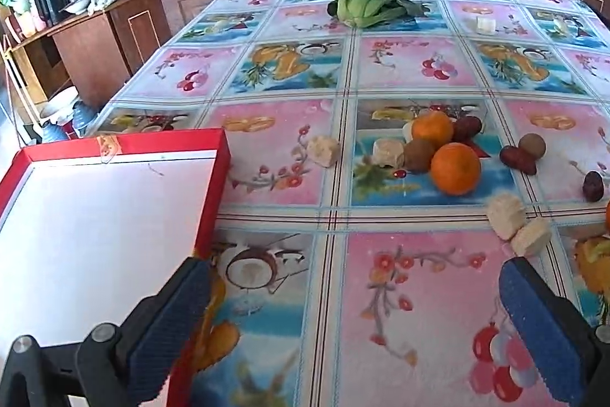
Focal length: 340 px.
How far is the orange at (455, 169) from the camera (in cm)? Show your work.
True size ≈ 3.4 cm
Edges: (455, 143), (455, 195)
Size in the image = 195 − 143 = 52 px
Depth = focal length × true size / size in the image = 340 × 3.4 / 52 = 22.2 cm
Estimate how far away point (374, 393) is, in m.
0.141
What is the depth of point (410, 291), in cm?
18.2
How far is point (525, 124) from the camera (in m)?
0.282
